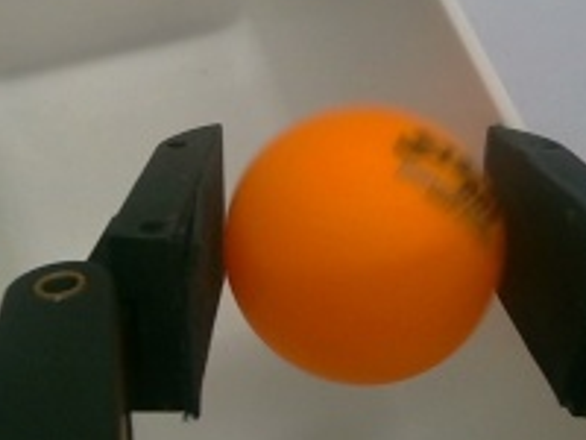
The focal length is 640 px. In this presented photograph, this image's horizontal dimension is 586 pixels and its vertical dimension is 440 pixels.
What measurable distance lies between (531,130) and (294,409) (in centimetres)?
12.5

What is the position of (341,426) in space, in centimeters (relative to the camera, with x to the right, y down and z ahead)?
(1.3, 5.7, 18.0)

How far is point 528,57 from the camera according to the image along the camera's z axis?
232 mm

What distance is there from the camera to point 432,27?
117 millimetres

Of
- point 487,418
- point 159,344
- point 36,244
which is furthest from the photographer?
point 36,244

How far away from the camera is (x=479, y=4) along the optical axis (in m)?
0.236

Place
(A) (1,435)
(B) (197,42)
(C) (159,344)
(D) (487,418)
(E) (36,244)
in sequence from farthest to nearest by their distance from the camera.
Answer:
1. (B) (197,42)
2. (E) (36,244)
3. (D) (487,418)
4. (C) (159,344)
5. (A) (1,435)

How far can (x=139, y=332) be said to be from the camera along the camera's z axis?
0.078 m

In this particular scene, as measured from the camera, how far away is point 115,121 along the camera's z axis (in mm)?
195

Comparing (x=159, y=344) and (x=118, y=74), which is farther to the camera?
(x=118, y=74)

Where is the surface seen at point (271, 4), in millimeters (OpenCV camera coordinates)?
(-7, -65, 188)

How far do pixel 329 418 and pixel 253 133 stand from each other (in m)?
0.088

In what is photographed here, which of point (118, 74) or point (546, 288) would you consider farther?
point (118, 74)

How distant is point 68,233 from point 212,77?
6.6 centimetres

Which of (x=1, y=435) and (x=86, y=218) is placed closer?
(x=1, y=435)

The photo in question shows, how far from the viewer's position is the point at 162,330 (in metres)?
0.078

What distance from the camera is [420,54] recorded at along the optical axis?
0.124 metres

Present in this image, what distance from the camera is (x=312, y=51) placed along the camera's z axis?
0.572 feet

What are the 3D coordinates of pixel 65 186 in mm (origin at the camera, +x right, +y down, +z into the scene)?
(-67, -10, 187)

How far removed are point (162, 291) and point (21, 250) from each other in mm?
120

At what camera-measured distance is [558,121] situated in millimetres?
224

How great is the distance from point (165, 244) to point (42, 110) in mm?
137

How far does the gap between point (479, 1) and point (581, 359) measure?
0.624ft
